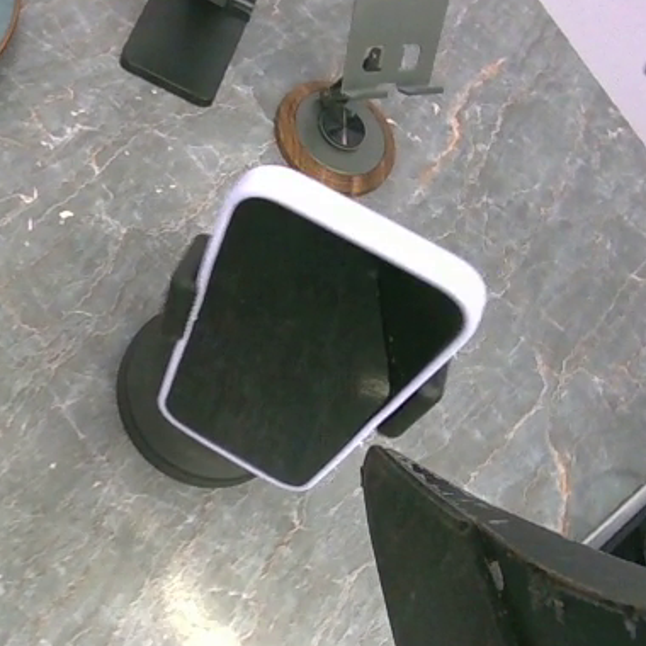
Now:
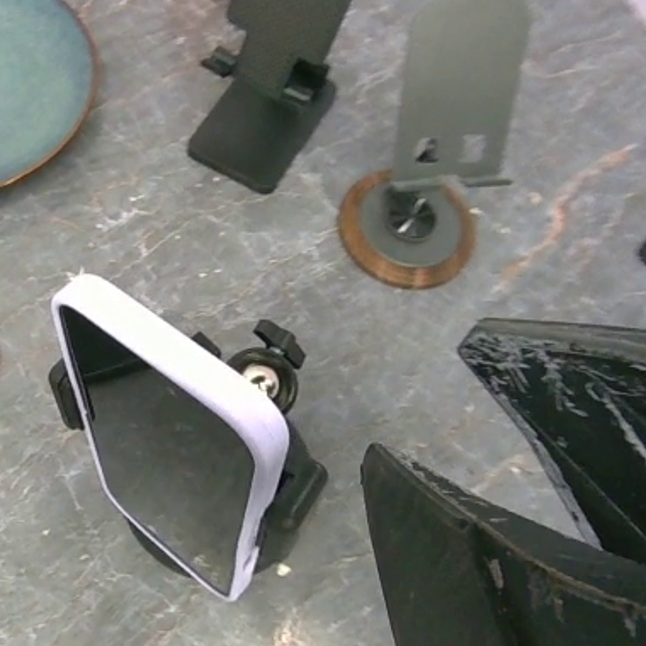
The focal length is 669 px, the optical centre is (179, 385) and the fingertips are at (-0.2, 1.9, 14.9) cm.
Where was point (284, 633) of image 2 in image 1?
[293, 523]
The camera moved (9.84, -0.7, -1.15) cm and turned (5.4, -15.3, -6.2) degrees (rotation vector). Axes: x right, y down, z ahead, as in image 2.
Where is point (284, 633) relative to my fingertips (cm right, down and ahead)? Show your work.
Same point in image 1: (293, 523)
Lens distortion: small
Without the rotation = (293, 523) rotated by (-5.4, 15.3, 6.2) degrees = (474, 629)
Parallax in x = 474 - 284 = 190 px
Pixels from centre = 474 - 179 = 295 px
Depth = (focal length * move right - pixels from centre * move ahead) / parallax = (669 * 9.84 - 295 * (-1.15)) / 190 = (6582.96 - (-339.25)) / 190 = 6922.21 / 190 = 36.4 cm
Right of the camera = (x - centre x) * depth / focal length = (284 - 179) * 36.4 / 669 = 5.7 cm
Down from the camera = (y - centre y) * depth / focal length = (633 - 385) * 36.4 / 669 = 13.5 cm
From the fingertips = (right, down, depth) - fingertips = (5.7, 13.5, 36.4) - (-0.2, 1.9, 14.9) = (5.9, 11.6, 21.5) cm
If I closed now, would that point be between the fingertips? no
